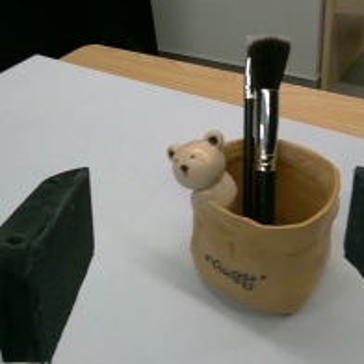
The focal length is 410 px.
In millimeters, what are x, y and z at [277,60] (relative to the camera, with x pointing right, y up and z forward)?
(54, 68, 224)

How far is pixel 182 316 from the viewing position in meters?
0.24

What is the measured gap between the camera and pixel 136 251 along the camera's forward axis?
288mm

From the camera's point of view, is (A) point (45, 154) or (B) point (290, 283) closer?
(B) point (290, 283)

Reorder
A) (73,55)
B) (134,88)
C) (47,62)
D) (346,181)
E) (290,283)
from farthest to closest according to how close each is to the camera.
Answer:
1. (73,55)
2. (47,62)
3. (134,88)
4. (346,181)
5. (290,283)

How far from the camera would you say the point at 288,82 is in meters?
1.54

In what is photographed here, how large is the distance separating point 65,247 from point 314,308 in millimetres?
193

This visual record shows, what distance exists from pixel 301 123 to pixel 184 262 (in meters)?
0.18

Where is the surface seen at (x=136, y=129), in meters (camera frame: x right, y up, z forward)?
(-0.046, 0.054, 0.409)

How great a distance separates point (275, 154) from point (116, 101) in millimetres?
271

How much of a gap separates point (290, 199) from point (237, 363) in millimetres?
98

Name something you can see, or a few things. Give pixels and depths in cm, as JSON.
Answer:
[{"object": "black makeup brush", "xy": [262, 123], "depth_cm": 22.5}, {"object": "cup", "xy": [266, 234], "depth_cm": 19.0}]

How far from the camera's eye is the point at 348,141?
34.4 centimetres

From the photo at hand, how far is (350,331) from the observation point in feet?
0.73

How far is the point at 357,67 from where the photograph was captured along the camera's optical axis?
5.421 ft

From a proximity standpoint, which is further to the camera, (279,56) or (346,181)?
(346,181)

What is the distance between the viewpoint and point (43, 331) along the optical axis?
0.07 m

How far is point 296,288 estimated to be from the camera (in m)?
0.22
